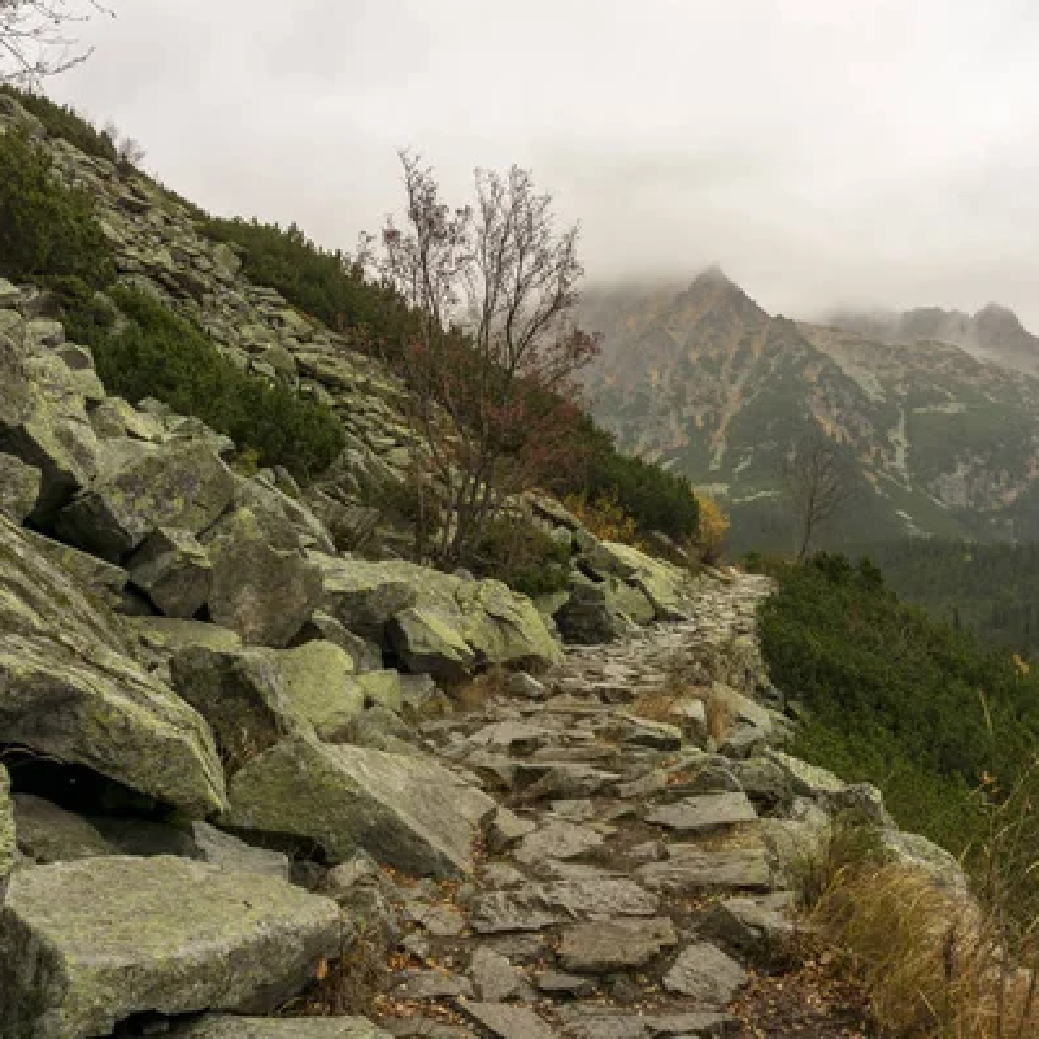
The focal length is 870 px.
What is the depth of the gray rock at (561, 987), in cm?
397.1
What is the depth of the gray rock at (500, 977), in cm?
401.6
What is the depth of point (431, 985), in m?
3.843
